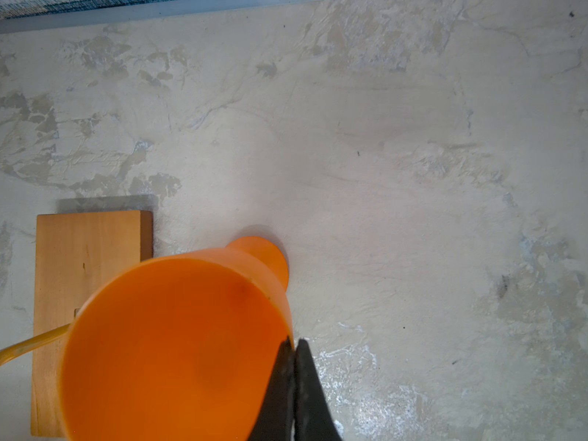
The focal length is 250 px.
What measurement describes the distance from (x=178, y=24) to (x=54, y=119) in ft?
0.599

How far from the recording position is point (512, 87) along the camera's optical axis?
246mm

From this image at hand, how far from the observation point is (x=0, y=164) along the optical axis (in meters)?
0.297

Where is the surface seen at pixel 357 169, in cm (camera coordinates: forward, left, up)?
(25.6, -6.6, 5.0)

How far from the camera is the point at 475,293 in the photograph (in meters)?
0.240

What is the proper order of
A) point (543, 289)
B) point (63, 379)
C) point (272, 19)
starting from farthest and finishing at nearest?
1. point (272, 19)
2. point (543, 289)
3. point (63, 379)

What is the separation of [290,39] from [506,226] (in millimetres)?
285

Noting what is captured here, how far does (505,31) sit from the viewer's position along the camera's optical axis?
24.9 cm

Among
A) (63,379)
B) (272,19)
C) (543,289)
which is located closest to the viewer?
(63,379)

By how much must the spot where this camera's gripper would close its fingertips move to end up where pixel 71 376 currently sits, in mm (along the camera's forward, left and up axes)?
(-3, 81, -5)

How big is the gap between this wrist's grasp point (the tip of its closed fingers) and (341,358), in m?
0.179

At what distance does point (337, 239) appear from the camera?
0.254 meters

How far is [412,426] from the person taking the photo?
239 millimetres

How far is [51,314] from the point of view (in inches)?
10.15

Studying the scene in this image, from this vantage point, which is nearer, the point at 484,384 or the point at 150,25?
the point at 484,384

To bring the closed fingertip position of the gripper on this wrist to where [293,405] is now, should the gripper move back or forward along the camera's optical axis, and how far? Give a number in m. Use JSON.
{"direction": "back", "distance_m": 0.026}

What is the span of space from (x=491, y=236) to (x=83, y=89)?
0.471 meters

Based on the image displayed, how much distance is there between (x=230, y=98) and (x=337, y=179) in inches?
5.70

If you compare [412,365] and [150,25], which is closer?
[412,365]

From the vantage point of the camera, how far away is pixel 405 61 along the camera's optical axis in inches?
10.11

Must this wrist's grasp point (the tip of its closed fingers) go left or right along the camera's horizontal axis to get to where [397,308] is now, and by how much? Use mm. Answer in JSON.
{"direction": "right", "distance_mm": 103}

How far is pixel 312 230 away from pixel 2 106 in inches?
15.97

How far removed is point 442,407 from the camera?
0.238m

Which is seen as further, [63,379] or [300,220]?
[300,220]

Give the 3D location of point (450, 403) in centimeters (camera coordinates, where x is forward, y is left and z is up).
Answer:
(23.7, -14.9, -16.2)

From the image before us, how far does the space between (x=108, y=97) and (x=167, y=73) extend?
0.247ft

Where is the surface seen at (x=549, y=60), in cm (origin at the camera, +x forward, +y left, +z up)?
(24.4, -25.2, 14.8)
